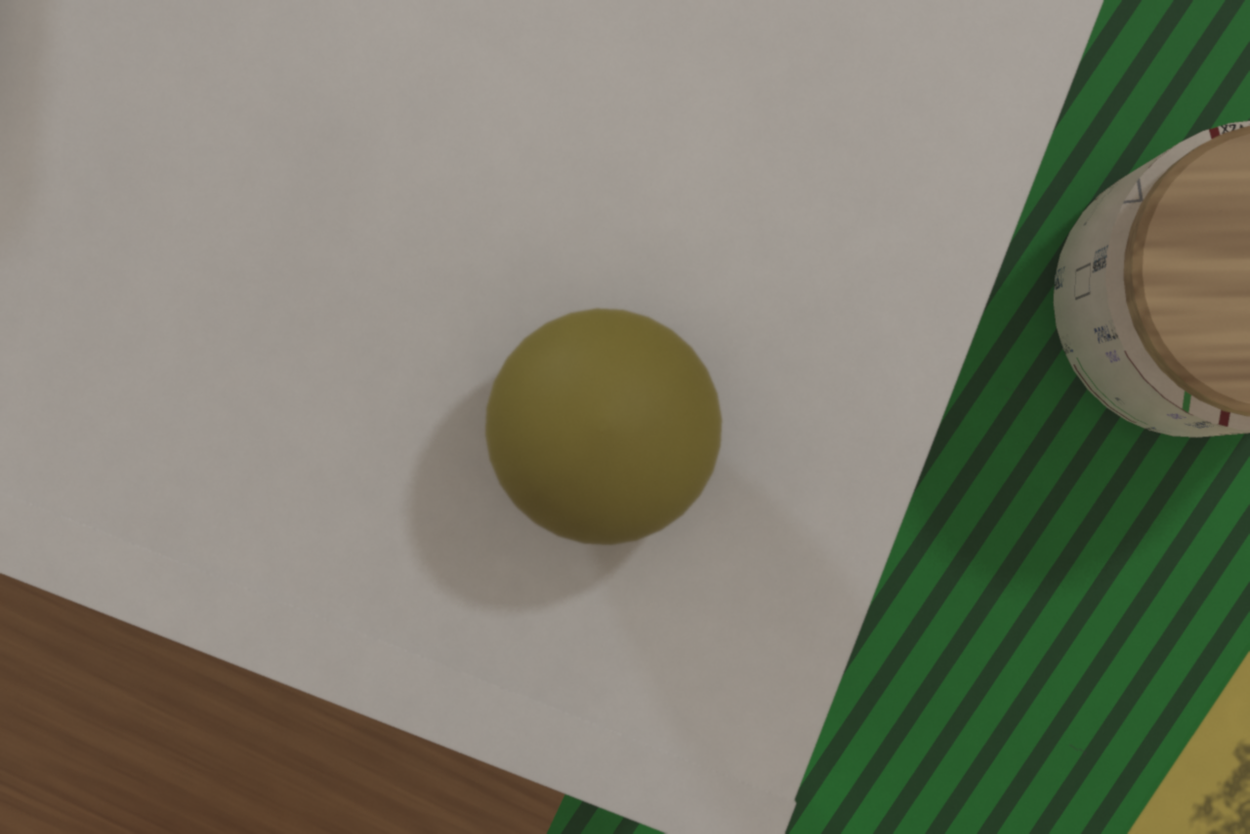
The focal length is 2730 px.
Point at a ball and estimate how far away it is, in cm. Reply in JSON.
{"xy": [604, 426], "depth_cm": 44.0}
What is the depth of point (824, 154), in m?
0.48
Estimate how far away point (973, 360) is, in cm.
73.4
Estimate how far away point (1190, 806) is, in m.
1.65
